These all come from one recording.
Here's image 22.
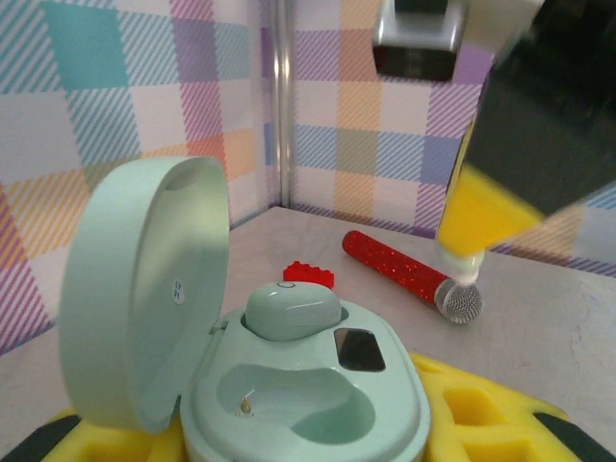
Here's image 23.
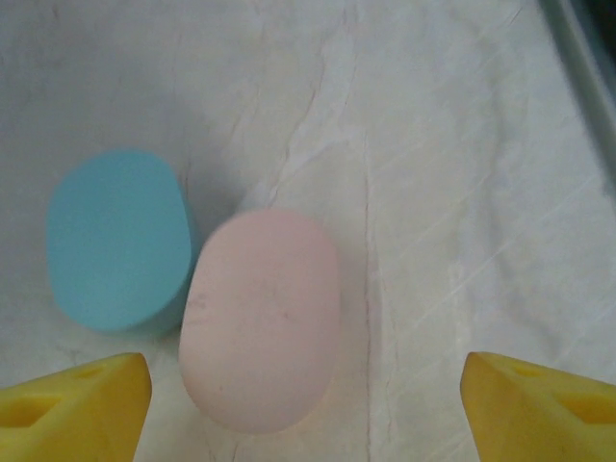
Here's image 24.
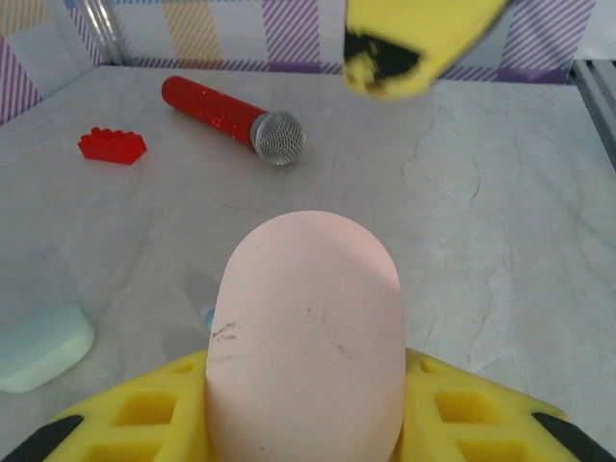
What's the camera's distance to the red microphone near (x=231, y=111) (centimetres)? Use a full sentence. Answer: The range from the camera to the red microphone near (x=231, y=111) is 39.5 centimeters.
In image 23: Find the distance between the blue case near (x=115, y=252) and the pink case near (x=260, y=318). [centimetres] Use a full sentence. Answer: The straight-line distance between the blue case near (x=115, y=252) and the pink case near (x=260, y=318) is 4.5 centimeters.
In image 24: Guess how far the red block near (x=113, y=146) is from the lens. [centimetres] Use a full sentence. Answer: From where the picture was taken, the red block near (x=113, y=146) is about 39.8 centimeters away.
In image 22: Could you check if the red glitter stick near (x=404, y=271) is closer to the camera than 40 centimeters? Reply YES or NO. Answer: NO
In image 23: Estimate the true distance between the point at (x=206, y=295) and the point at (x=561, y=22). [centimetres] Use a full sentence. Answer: The distance of the point at (x=206, y=295) from the point at (x=561, y=22) is about 21.0 centimeters.
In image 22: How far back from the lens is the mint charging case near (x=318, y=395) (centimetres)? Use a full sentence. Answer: Along the camera's viewing axis, the mint charging case near (x=318, y=395) is 6.3 centimeters out.
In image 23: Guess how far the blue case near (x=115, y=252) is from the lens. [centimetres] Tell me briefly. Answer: The blue case near (x=115, y=252) sits 10.5 centimeters from the camera.
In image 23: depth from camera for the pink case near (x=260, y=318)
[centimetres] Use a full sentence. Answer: The camera is separated from the pink case near (x=260, y=318) by 9.9 centimeters.
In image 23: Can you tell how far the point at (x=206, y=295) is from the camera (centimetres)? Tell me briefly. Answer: The depth of the point at (x=206, y=295) is 10.0 centimeters.
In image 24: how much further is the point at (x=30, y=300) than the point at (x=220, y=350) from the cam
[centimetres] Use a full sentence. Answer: The extra depth of the point at (x=30, y=300) over the point at (x=220, y=350) is 20.6 centimeters.
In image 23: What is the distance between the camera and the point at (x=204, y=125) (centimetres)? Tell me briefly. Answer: The depth of the point at (x=204, y=125) is 15.5 centimeters.
